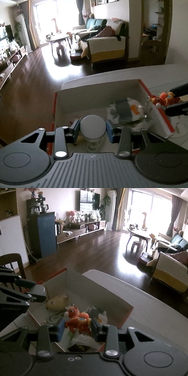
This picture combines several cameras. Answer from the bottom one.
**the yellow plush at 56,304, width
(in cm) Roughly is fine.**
5 cm

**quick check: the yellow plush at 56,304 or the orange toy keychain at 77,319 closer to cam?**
The orange toy keychain

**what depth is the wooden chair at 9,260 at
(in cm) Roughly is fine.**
74 cm

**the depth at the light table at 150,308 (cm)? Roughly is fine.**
43 cm

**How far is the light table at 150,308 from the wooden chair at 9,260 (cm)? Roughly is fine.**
95 cm

